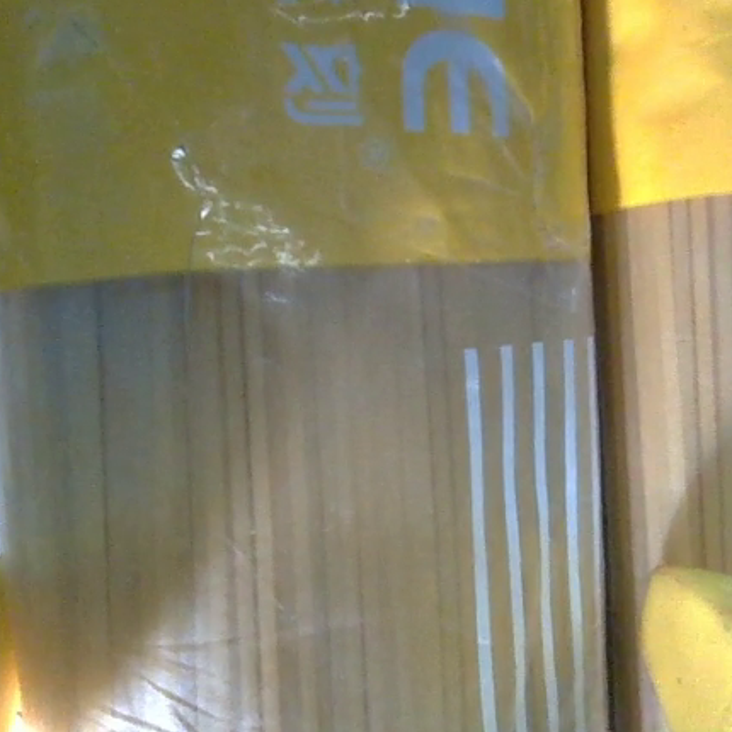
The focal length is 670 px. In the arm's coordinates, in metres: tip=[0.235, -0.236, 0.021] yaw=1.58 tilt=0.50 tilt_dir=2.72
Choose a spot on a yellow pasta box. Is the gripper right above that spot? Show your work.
Yellow pasta box: at (295, 460)
Going straight down, the gripper lands at: (337, 600)
Gap right in the image ~ -0.009 m
Gap up in the image ~ 0.023 m
Image right, in the arm's axes = (cos(yaw), sin(yaw)) = (cos(1.58), sin(1.58)) = (-0.009, 1.000)
Image up, in the arm's axes = (-sin(yaw), cos(yaw)) = (-1.000, -0.009)
Move = gap right * image right + gap up * image up = -0.009 * (-0.009, 1.000) + 0.023 * (-1.000, -0.009) = (-0.023, -0.009) m
Goal = tip + move = (0.235, -0.236) + (-0.023, -0.009) = (0.212, -0.245) m
Distance to move = sqrt((-0.023)**2 + (-0.009)**2) = 0.025 m
Lined up (within 0.02 m)? 0.025 >= 0.02, so no
